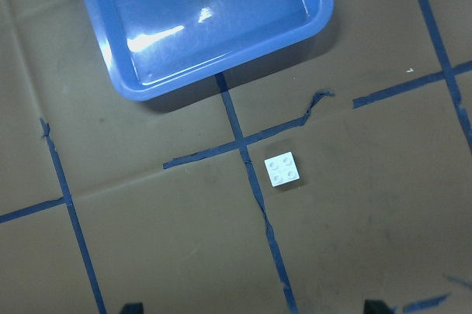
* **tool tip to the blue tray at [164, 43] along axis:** 0.30 meters
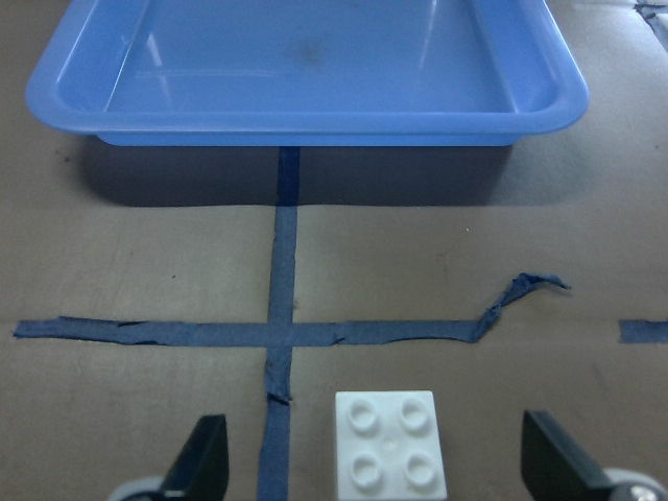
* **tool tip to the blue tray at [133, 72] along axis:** 0.13 meters
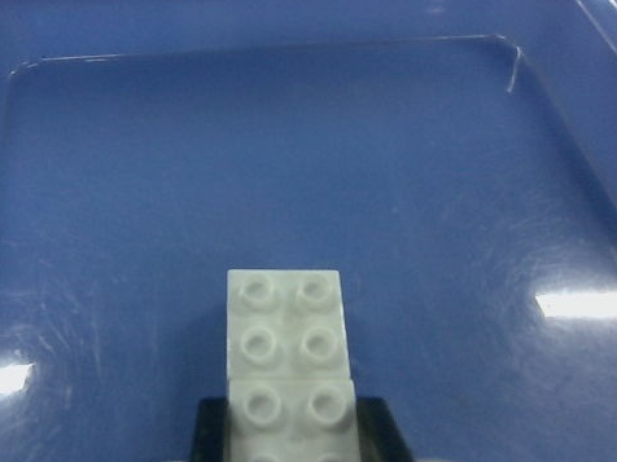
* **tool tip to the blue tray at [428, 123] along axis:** 0.08 meters
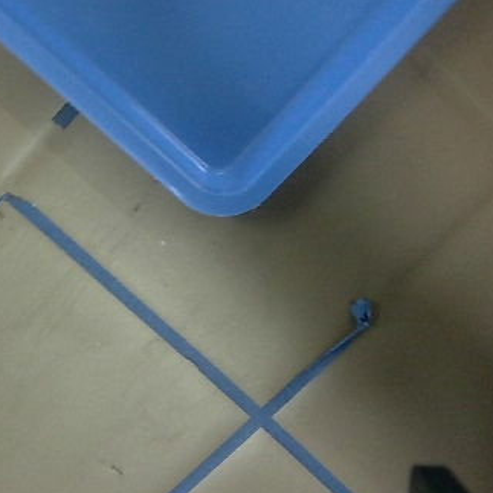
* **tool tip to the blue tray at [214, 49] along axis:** 0.28 meters
